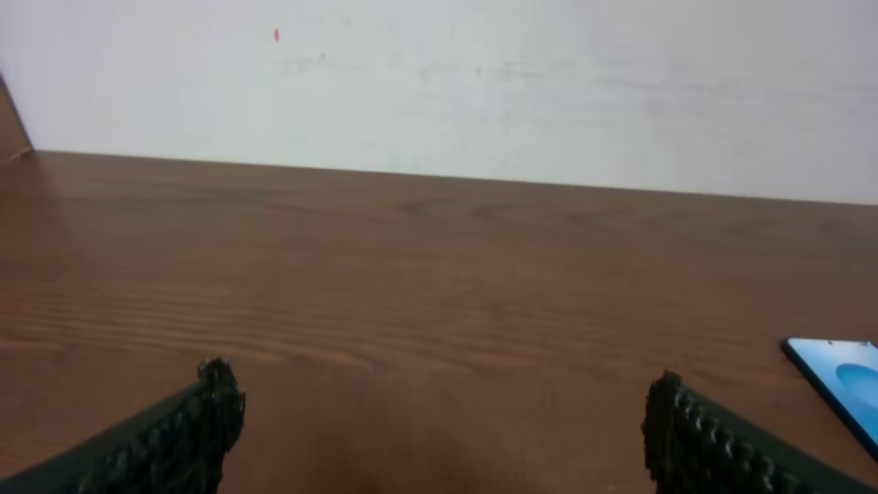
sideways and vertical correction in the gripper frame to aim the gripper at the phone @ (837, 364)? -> 30.6 centimeters right, 15.9 centimeters down
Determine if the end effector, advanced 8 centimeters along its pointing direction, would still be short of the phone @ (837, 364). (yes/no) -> yes
